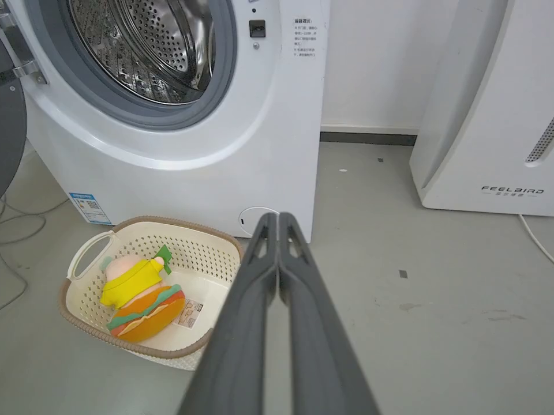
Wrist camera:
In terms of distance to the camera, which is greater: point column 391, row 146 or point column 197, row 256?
point column 391, row 146
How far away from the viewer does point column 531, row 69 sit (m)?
roughly 0.487 m
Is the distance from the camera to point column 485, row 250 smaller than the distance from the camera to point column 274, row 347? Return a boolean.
false
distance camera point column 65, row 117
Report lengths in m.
roughly 0.540 m
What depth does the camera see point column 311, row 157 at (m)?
roughly 0.508 m
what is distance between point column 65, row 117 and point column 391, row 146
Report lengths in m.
roughly 0.966 m
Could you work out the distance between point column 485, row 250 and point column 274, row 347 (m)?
roughly 0.557 m
